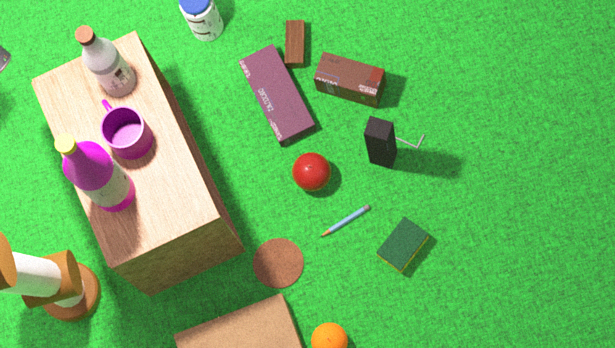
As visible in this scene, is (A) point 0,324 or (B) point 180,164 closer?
(B) point 180,164

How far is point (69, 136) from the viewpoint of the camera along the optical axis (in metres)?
1.936

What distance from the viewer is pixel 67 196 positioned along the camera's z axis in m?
2.541

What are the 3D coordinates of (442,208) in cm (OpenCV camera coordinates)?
(26.4, 6.7, 245.0)

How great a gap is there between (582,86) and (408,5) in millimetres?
389

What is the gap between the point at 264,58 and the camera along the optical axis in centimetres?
253.5

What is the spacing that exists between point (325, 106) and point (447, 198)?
12.17 inches

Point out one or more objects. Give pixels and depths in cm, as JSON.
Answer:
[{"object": "mug", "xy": [125, 131], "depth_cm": 224.6}, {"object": "box", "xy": [381, 142], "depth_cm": 231.6}]

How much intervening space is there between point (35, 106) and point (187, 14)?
394 millimetres

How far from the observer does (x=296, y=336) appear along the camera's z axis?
2364mm

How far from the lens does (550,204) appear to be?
242.9 cm

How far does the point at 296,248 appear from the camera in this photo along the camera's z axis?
245.6 centimetres

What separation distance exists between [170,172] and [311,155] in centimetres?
33.5

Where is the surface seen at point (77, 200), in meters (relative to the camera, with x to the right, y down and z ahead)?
(-0.465, 0.054, 2.536)

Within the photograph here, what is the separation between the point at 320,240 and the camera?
8.069 ft

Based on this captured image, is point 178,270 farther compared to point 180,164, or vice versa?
point 178,270

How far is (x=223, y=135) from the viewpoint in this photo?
2539mm
